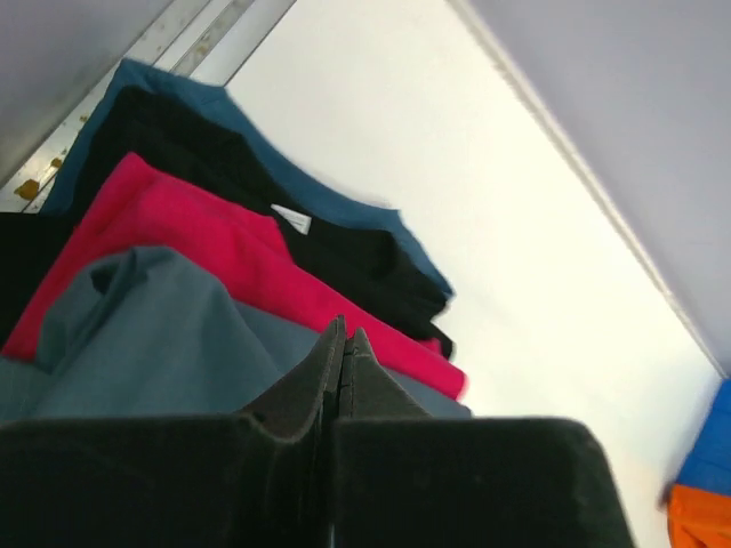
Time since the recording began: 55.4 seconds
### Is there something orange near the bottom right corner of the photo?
Yes, there is something orange near the bottom right corner.

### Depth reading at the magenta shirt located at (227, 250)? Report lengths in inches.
8.7in.

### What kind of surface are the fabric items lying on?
They are lying on a plain white surface.

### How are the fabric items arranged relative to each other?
Overlapping in layers

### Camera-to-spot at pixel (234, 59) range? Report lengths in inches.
11.8in.

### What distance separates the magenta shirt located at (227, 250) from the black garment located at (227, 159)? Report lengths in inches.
2.8in.

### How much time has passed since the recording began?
55.4 seconds have passed since the recording began.

